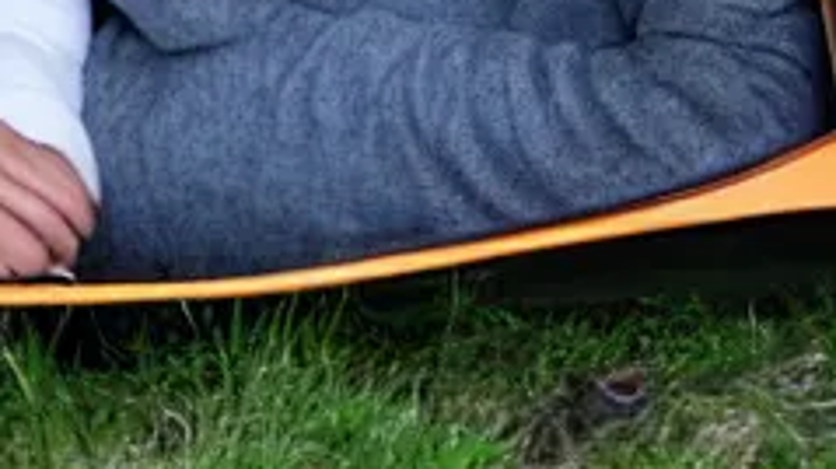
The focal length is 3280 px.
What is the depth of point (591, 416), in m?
2.326
